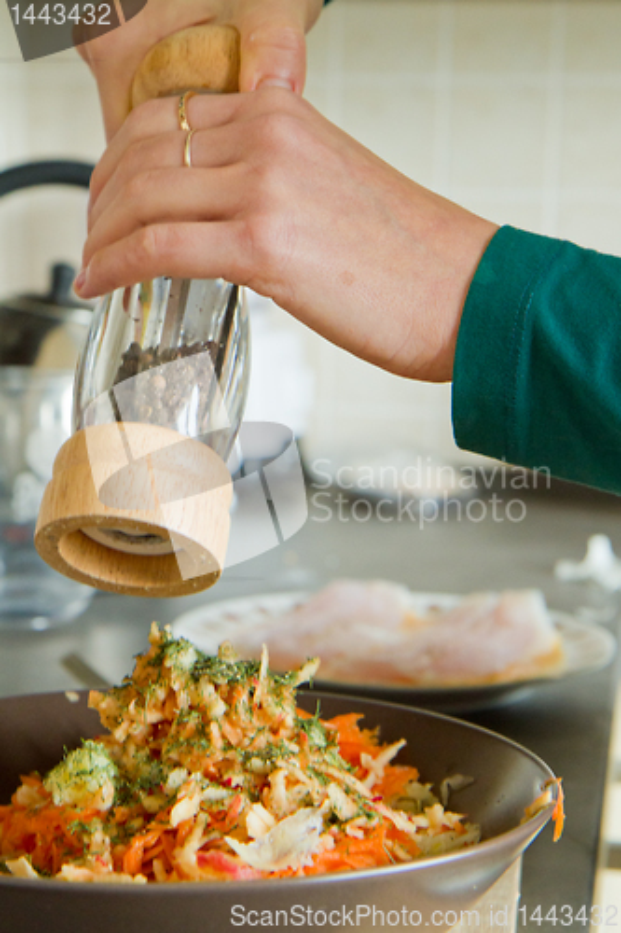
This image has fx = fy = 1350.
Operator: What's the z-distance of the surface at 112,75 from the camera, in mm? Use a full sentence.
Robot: The distance between the lens and the surface at 112,75 is 545 millimeters.
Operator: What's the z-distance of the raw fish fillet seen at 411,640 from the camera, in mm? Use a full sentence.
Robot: The distance between the lens and the raw fish fillet seen at 411,640 is 785 millimeters.
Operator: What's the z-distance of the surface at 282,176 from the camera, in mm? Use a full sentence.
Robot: The distance between the lens and the surface at 282,176 is 468 millimeters.
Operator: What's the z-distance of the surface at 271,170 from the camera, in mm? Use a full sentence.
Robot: The distance between the lens and the surface at 271,170 is 466 millimeters.
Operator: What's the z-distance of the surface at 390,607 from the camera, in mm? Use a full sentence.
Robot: The distance between the lens and the surface at 390,607 is 876 millimeters.
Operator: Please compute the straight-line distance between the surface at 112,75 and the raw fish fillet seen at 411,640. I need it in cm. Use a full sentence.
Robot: A straight line from the surface at 112,75 to the raw fish fillet seen at 411,640 would be 38.0 centimeters long.
